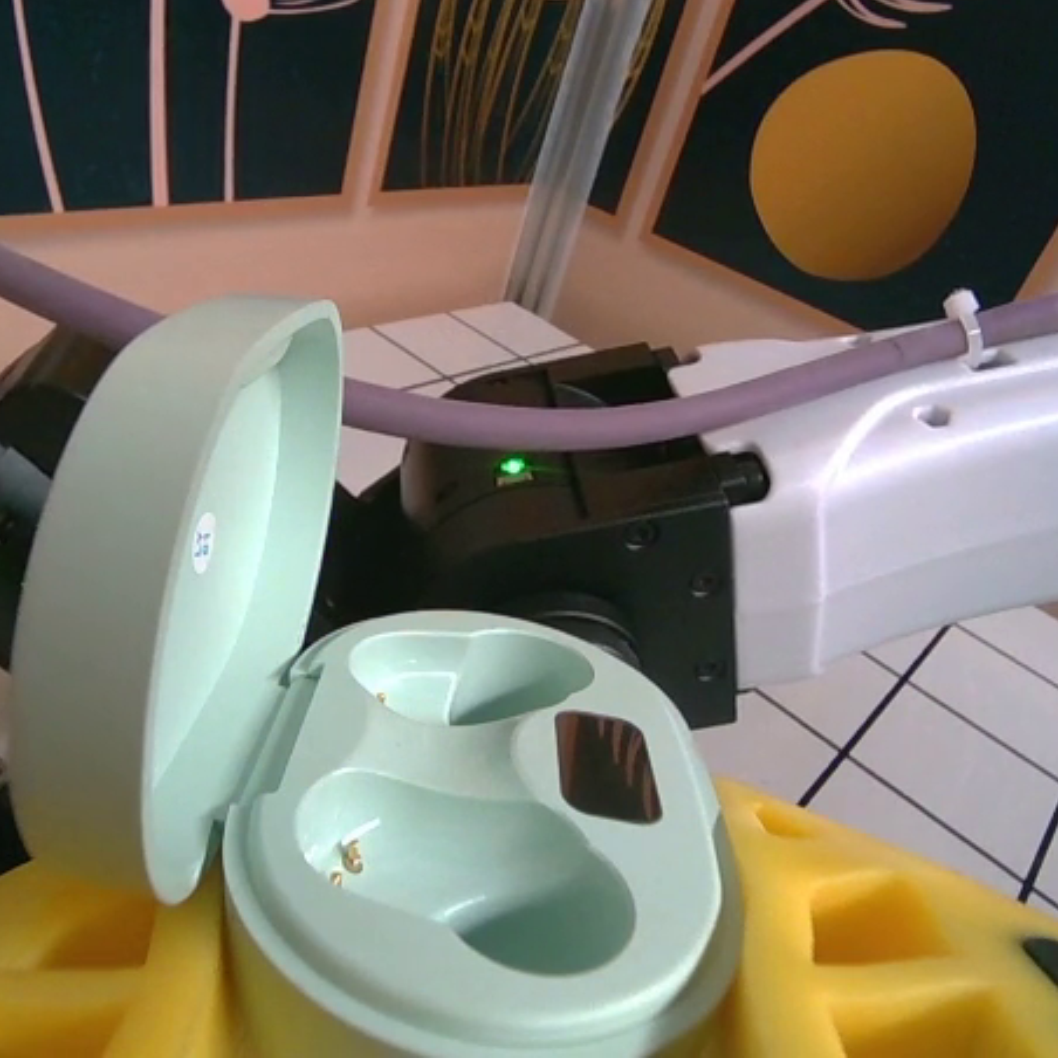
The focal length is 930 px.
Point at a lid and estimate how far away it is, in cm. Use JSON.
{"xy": [104, 623], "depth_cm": 5.6}
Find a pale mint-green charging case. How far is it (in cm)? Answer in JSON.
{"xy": [420, 888], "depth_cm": 7.2}
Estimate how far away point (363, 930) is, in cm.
6.0
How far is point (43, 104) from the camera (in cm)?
52.3
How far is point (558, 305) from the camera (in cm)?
97.2
